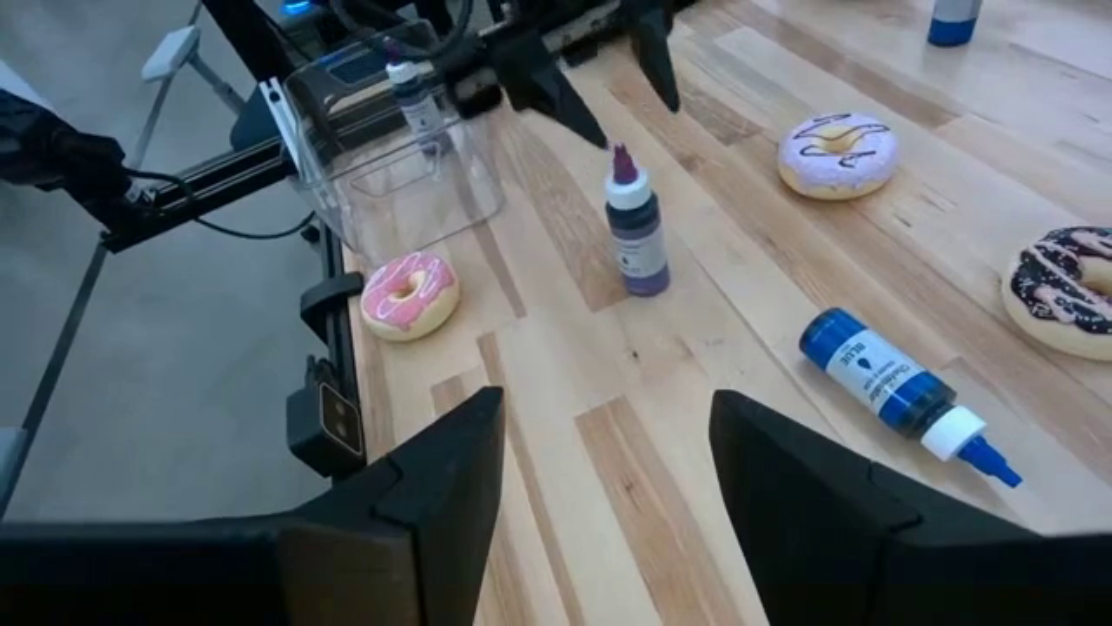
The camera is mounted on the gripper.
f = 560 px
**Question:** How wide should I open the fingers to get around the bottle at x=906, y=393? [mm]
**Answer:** 34

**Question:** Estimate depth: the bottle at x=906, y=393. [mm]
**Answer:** 287

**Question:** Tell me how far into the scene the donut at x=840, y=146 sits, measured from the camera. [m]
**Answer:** 0.422

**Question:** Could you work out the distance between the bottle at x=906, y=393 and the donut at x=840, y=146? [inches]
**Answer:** 8.6

